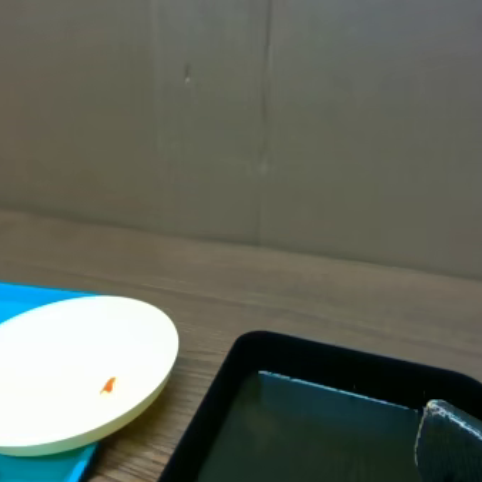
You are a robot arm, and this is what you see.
Lining up the fingers on the black tray at (294,447) means moving them 6.8 cm to the right and 18.1 cm down.
